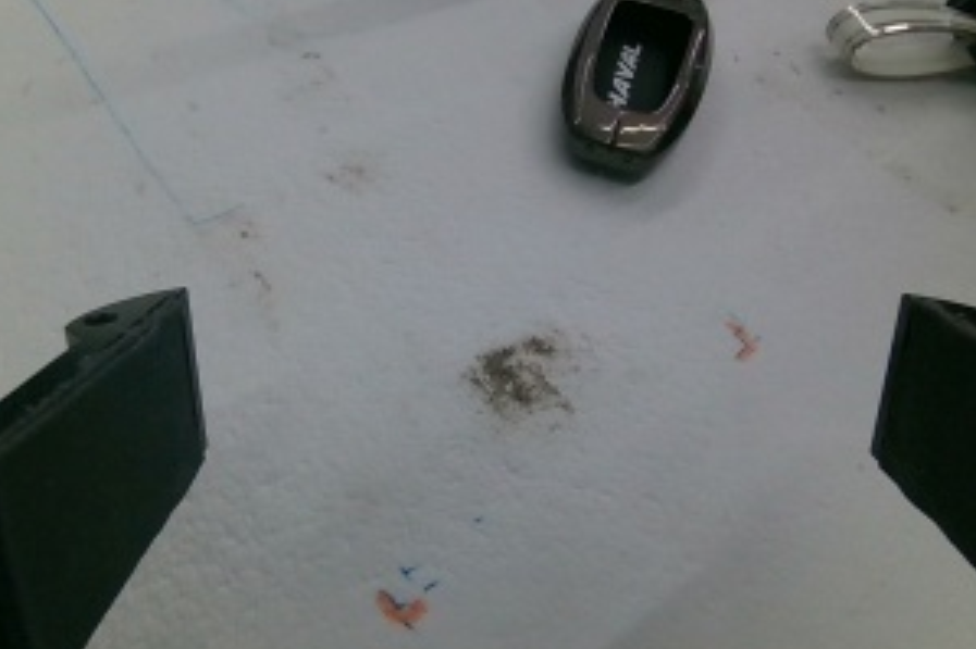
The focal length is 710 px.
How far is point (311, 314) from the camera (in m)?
0.17
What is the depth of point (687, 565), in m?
0.14
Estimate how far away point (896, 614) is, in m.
0.14
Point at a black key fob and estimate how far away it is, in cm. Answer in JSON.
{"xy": [641, 50], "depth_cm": 22.3}
